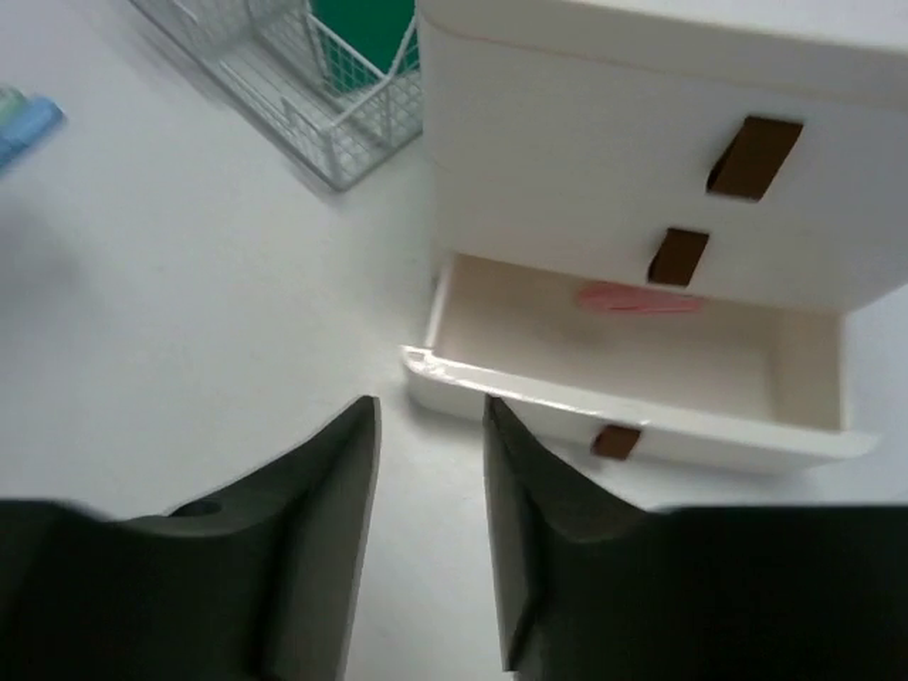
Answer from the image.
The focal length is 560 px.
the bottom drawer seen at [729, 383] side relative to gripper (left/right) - Right
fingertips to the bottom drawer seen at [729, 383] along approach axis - 144 mm
